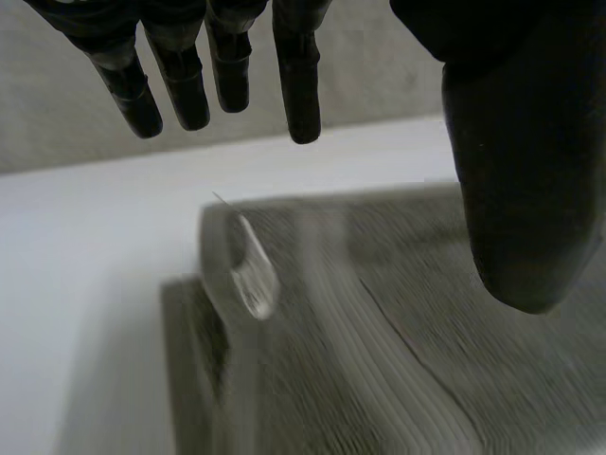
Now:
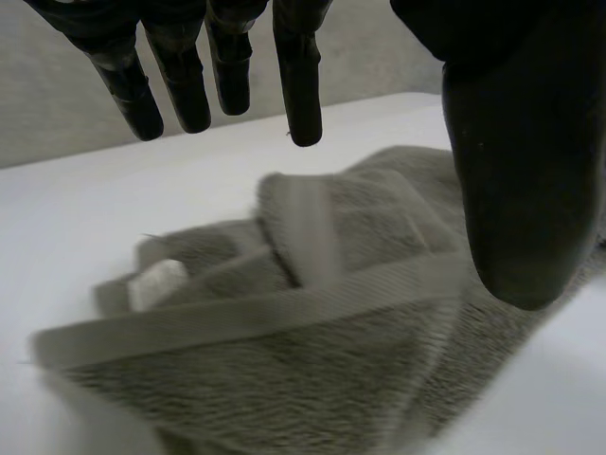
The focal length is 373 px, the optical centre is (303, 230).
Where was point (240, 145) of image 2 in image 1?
[399, 144]
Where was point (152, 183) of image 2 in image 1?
[328, 173]
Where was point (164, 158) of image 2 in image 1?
[330, 150]
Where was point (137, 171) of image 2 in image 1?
[310, 160]
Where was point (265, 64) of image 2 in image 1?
[424, 65]
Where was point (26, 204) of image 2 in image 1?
[224, 181]
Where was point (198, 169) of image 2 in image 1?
[366, 163]
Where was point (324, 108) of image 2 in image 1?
hidden
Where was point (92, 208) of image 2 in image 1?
[282, 190]
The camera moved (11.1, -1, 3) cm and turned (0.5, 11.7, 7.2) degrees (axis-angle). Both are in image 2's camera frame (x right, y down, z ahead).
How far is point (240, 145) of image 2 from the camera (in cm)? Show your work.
Same point in image 1: (399, 144)
Lens distortion: small
Without the rotation = (399, 144) rotated by (-0.5, -11.7, -7.2) degrees = (310, 143)
Parallax in x = 310 − 240 = 70 px
Pixels from centre = 310 − 303 = 7 px
Depth = (focal length × move right − pixels from centre × move ahead) / parallax = (373 × 11.1 − 7 × 3) / 70 = (4140.3 − 21) / 70 = 4119.3 / 70 = 58.8 cm
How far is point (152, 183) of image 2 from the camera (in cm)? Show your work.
Same point in image 1: (328, 173)
Lens distortion: small
Without the rotation = (328, 173) rotated by (-0.5, -11.7, -7.2) degrees = (244, 178)
Parallax in x = 244 − 152 = 92 px
Pixels from centre = 244 − 303 = -59 px
Depth = (focal length × move right − pixels from centre × move ahead) / parallax = (373 × 11.1 − (-59) × 3) / 92 = (4140.3 − (-177)) / 92 = 4317.3 / 92 = 46.9 cm
